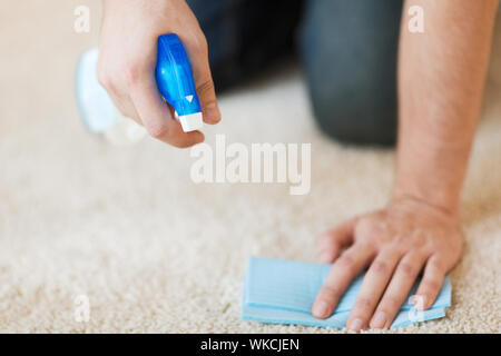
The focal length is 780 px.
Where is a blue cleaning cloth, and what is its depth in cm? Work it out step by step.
Pixel: (302, 288)
Opposite edges: (244, 288), (444, 310)
Size in pixels = √((444 - 244)² + (310 - 288)²) = 201 px
Real size ≈ 19.9 cm
Depth = focal length × real size / size in pixels = 780 × 19.9 / 201 = 77.2 cm
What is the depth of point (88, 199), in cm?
95.2
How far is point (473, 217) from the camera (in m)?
0.870
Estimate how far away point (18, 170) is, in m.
1.014
